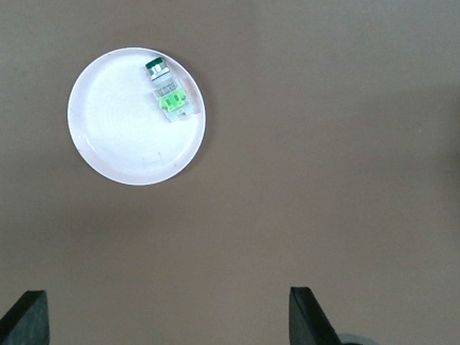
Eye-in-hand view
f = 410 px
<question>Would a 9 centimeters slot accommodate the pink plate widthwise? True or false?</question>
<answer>False</answer>
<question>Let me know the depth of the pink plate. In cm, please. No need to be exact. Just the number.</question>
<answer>56</answer>
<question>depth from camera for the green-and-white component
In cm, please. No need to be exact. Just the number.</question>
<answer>53</answer>
